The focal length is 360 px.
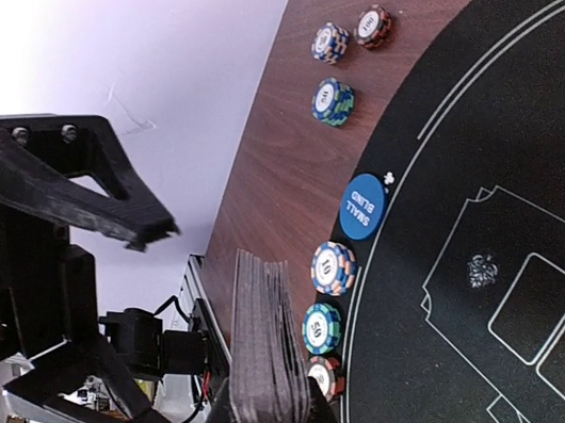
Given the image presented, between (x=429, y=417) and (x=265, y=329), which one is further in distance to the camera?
(x=429, y=417)

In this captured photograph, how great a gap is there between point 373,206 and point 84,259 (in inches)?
7.41

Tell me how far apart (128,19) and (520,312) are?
1.896ft

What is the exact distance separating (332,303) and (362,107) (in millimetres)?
162

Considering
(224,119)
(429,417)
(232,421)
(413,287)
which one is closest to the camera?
(232,421)

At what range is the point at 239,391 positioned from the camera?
0.236 ft

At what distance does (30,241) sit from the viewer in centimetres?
13.3

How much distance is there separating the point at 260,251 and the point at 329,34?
244 millimetres

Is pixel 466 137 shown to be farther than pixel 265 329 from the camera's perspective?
Yes

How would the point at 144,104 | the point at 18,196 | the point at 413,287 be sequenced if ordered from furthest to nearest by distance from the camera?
the point at 144,104 → the point at 413,287 → the point at 18,196

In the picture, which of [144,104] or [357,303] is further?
[144,104]

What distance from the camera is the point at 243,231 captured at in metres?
0.460

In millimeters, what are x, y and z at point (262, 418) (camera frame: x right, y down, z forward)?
(-4, 44, 68)

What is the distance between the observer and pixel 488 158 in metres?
0.178

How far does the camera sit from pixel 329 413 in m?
0.070

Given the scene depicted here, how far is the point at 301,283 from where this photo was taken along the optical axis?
1.063 feet

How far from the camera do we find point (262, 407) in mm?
69

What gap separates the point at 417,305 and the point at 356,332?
5.8 centimetres

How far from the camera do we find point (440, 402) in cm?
17.1

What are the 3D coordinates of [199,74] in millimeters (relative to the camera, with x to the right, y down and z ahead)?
(-129, -216, 530)

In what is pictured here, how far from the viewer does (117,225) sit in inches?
3.43

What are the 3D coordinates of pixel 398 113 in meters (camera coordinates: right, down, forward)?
(0.085, -0.071, 0.248)
